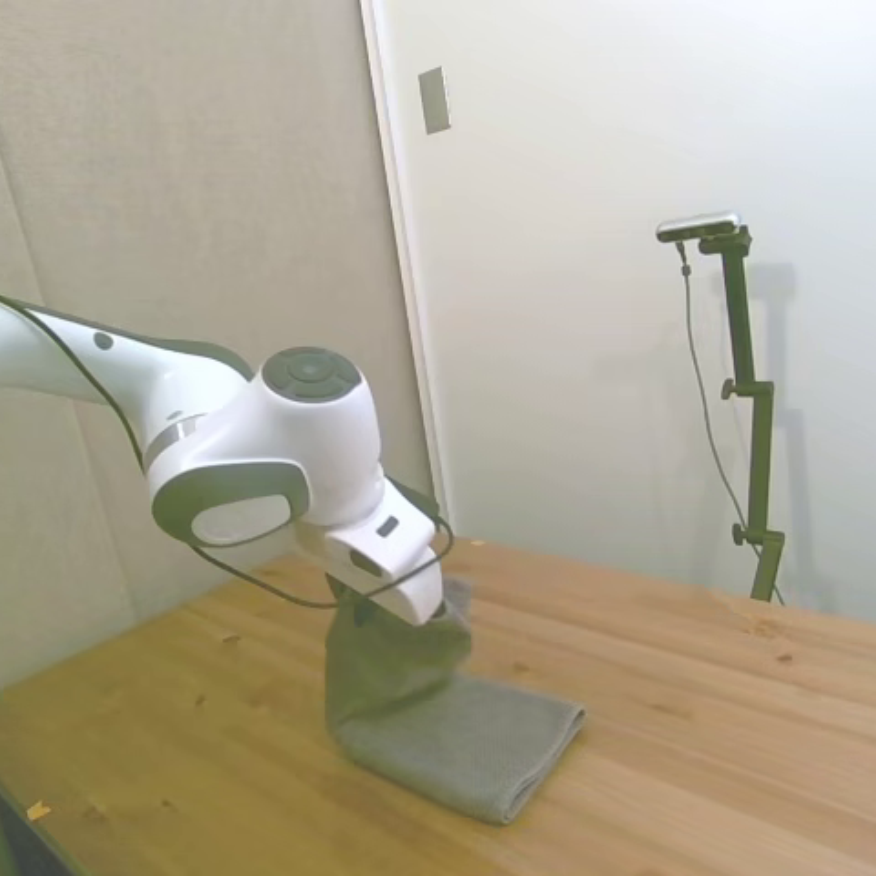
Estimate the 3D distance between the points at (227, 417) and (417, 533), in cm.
18.6
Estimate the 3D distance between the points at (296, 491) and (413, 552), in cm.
12.2
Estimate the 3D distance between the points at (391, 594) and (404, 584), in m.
0.04
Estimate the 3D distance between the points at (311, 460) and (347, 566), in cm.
16.8
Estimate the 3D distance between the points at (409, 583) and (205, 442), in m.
0.21
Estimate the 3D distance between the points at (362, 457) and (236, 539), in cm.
10.9
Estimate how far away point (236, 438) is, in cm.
49.7
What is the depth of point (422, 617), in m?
0.63
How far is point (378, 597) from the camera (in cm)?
65.6
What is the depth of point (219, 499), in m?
0.49
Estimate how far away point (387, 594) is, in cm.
64.0
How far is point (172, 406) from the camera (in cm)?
53.1
